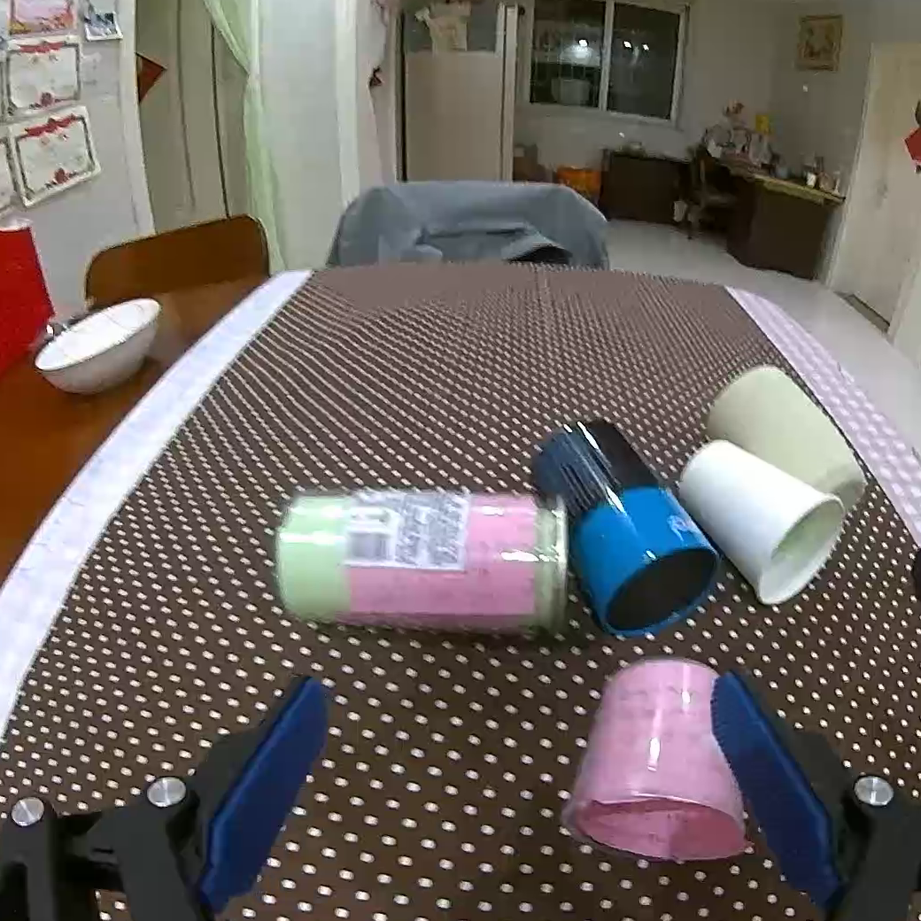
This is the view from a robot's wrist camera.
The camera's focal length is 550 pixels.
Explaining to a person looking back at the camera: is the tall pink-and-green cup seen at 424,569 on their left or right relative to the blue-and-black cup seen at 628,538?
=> right
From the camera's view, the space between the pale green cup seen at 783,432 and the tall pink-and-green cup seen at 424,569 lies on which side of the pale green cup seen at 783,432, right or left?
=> left
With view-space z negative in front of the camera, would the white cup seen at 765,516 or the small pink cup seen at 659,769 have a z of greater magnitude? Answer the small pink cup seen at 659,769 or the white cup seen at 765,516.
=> the white cup
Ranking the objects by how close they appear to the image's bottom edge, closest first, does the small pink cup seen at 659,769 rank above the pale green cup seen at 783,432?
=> yes
